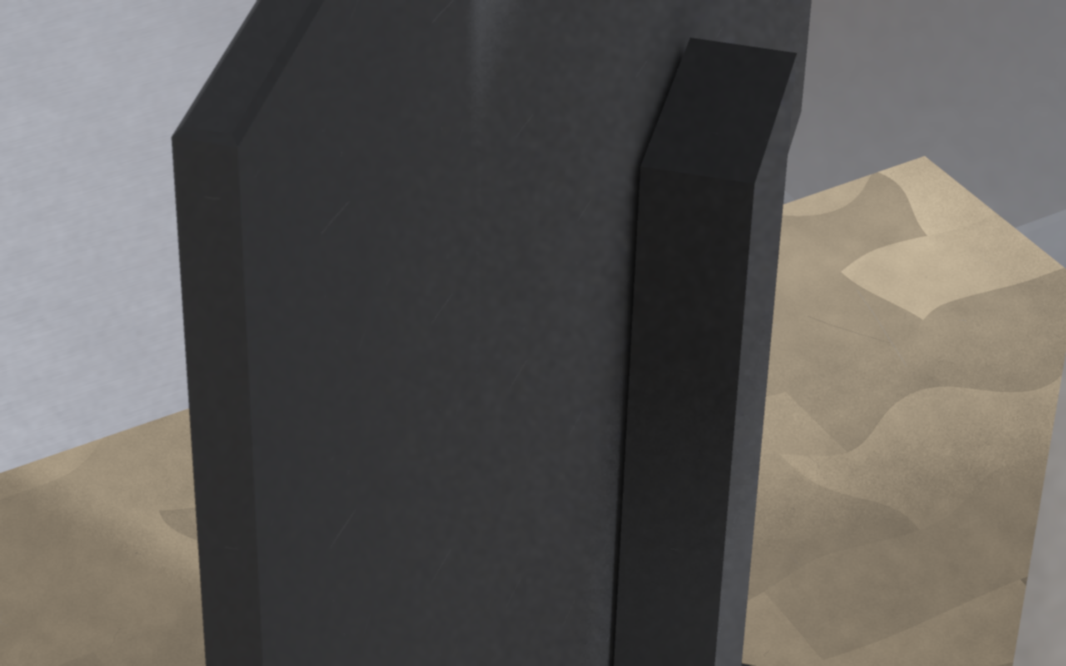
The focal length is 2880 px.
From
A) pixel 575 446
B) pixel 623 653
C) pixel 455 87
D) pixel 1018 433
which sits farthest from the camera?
pixel 1018 433

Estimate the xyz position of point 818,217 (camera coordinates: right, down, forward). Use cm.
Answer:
(10.9, -4.4, 109.7)

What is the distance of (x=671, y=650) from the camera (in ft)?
2.311

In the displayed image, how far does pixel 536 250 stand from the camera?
525 millimetres

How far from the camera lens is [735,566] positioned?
715mm

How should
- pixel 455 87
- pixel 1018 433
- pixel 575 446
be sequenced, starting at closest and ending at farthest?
pixel 455 87 < pixel 575 446 < pixel 1018 433

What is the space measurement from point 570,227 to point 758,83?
0.356 feet

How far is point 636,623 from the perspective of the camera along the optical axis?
70.2 centimetres

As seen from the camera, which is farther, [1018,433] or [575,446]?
[1018,433]

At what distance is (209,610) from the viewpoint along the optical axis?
374 mm

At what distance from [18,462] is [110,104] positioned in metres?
0.535

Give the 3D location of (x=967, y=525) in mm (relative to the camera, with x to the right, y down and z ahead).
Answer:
(144, 64, 957)

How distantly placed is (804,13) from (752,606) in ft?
0.626

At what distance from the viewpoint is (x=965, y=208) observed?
1.104 meters

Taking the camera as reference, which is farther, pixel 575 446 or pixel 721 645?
pixel 721 645

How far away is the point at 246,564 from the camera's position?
0.368 metres

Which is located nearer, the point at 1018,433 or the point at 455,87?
the point at 455,87

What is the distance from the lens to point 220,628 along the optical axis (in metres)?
0.376

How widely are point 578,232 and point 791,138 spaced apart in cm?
39.2

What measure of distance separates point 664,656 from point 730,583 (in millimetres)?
24

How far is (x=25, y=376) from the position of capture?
243.0cm

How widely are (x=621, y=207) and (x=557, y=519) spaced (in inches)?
2.71

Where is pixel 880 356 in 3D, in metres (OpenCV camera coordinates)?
(0.124, 0.008, 1.029)
